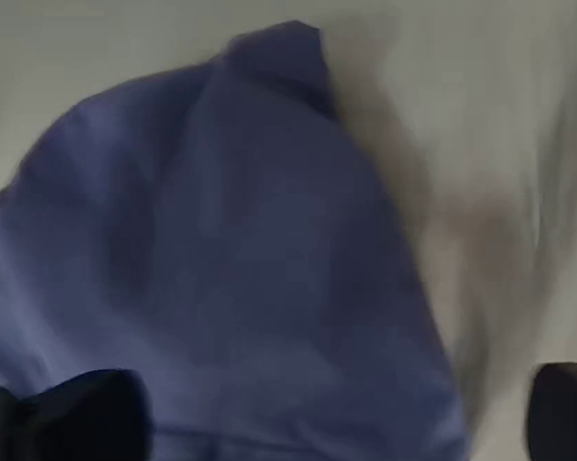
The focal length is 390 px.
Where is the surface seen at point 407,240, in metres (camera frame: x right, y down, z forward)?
(0.040, 0.004, 0.129)

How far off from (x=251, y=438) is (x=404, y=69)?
0.175m

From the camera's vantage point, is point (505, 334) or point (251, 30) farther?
point (251, 30)

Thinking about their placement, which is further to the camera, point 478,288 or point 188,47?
point 188,47

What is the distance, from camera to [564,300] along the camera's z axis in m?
0.108

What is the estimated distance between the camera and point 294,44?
0.146 meters

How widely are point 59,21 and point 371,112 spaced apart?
0.205 metres

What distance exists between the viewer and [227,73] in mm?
156

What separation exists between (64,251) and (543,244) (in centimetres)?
23.4

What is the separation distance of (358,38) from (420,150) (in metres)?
0.053

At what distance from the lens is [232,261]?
0.587 ft

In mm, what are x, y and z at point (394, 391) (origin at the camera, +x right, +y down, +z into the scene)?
(44, 70, 156)

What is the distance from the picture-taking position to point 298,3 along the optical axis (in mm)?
149

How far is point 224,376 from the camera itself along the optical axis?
175 millimetres

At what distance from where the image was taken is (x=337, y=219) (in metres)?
0.167

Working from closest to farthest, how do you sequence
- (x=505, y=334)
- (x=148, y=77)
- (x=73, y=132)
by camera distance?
(x=505, y=334), (x=148, y=77), (x=73, y=132)

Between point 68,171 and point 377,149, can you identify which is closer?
point 377,149

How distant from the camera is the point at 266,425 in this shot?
0.171 meters

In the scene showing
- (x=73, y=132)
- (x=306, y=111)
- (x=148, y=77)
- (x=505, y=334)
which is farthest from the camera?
(x=73, y=132)

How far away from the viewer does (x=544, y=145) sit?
0.377ft

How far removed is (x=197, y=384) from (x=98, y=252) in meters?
0.087

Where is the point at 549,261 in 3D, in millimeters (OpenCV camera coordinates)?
(86, 12, 111)

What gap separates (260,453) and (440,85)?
7.01 inches
